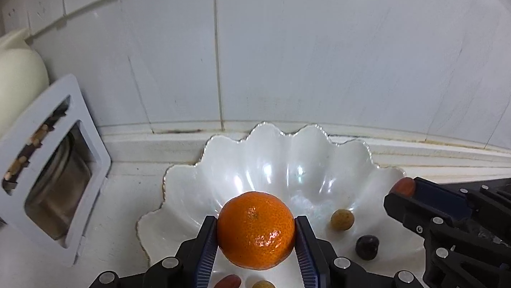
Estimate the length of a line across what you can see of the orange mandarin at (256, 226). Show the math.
True span: about 4.1 cm
Opposite edges: (256, 191), (256, 270)
Span in the image = 270 - 191 = 79 px
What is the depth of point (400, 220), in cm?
12.1
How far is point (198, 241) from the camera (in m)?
0.09
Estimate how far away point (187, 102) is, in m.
0.26
